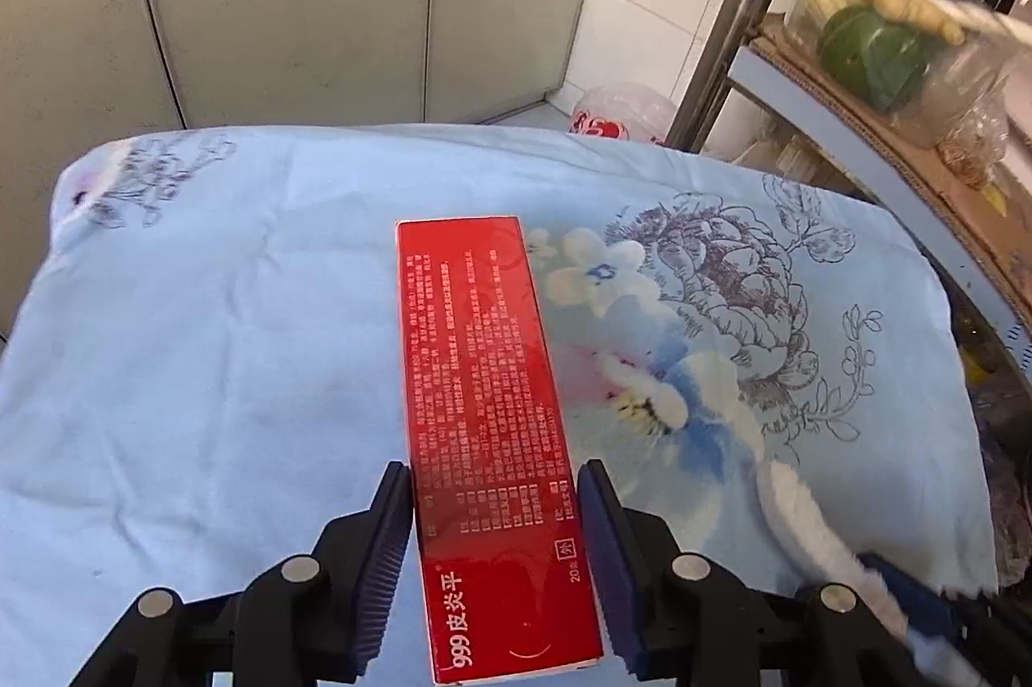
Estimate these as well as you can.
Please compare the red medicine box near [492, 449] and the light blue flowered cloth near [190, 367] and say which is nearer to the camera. The red medicine box.
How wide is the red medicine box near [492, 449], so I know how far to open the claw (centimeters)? 4.1 centimeters.
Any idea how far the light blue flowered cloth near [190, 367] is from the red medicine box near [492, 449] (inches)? 5.0 inches.
